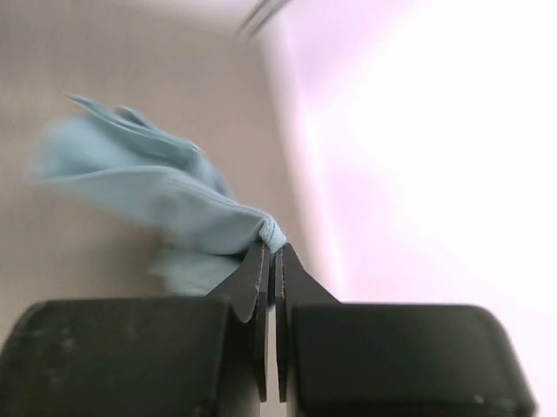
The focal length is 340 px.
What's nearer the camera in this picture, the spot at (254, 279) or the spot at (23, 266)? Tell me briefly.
The spot at (254, 279) is closer to the camera.
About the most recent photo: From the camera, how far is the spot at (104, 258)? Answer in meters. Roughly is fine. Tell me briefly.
About 0.36 m.
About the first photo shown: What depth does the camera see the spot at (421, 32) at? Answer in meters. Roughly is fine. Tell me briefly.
I'd estimate 0.45 m.
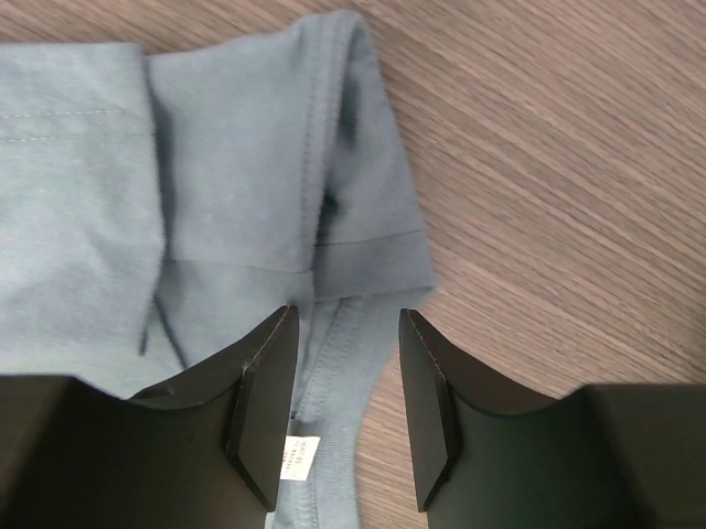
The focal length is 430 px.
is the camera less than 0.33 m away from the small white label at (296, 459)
Yes.
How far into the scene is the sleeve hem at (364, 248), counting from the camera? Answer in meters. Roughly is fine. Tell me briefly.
I'd say 0.16 m.
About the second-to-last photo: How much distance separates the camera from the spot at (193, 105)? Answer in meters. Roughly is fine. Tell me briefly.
Maybe 0.47 m.
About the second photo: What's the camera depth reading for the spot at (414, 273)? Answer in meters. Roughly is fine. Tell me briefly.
Depth: 0.16 m.
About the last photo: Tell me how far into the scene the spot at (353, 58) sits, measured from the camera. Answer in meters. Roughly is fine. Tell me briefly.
Estimated at 0.14 m.
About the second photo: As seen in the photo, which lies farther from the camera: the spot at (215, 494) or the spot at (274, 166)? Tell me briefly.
The spot at (274, 166), I'd say.
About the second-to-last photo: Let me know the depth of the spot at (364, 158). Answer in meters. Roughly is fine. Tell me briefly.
The depth is 0.53 m.
